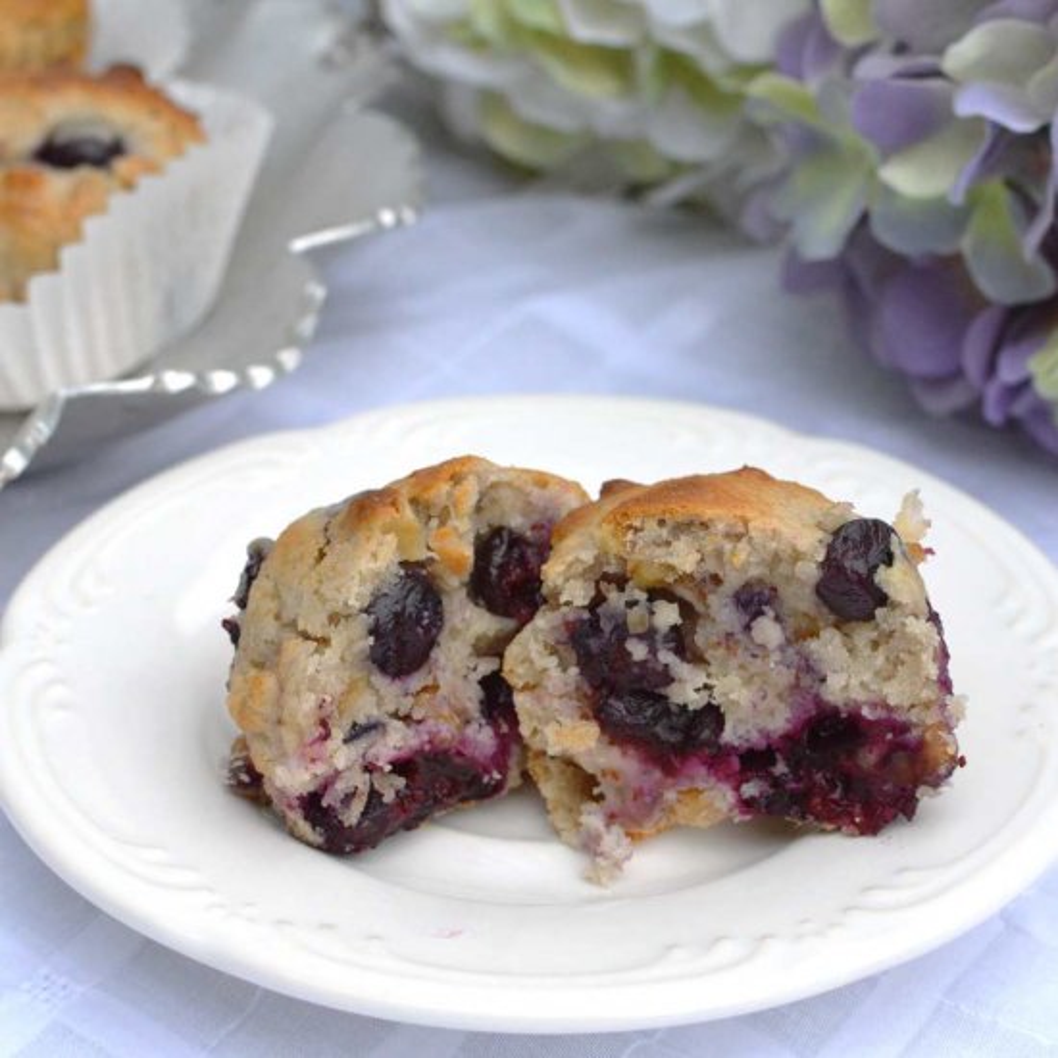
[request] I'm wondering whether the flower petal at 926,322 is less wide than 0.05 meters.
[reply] Yes
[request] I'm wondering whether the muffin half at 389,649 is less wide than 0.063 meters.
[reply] Yes
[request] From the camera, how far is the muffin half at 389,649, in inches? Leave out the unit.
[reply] 15.1
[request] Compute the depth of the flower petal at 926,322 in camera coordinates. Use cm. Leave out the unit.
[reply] 51.5
